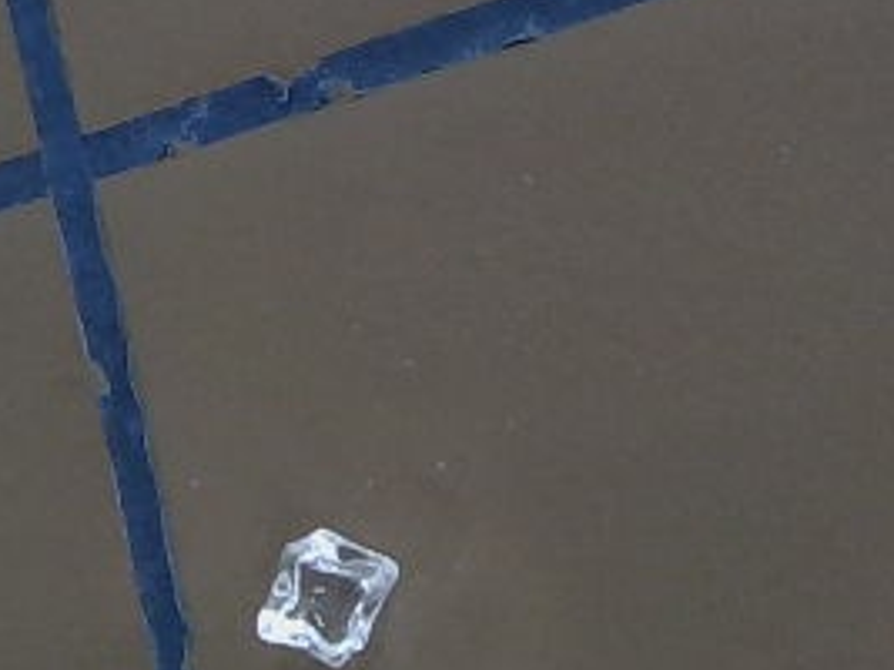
Prompt: Camera distance of the ice in cm? Round it.
Response: It's about 30 centimeters away.

Prompt: What's the grasp width for the ice in cm? Round it.
Response: 2 centimeters wide.

